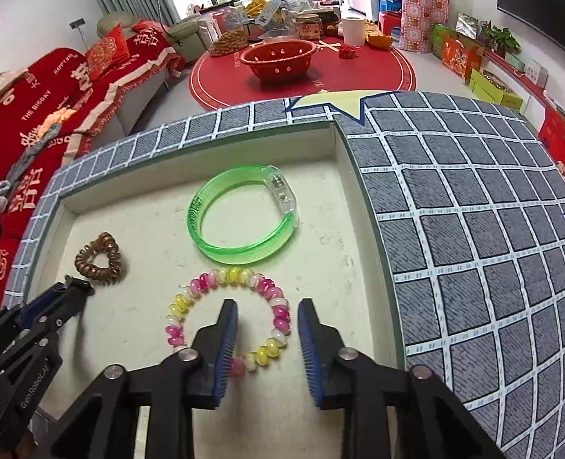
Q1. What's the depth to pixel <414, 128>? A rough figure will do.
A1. 0.20 m.

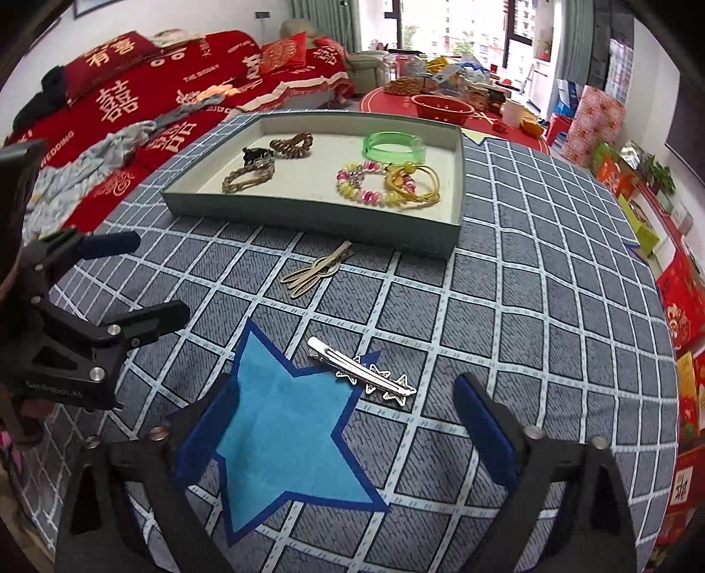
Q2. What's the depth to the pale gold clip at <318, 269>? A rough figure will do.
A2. 0.18 m.

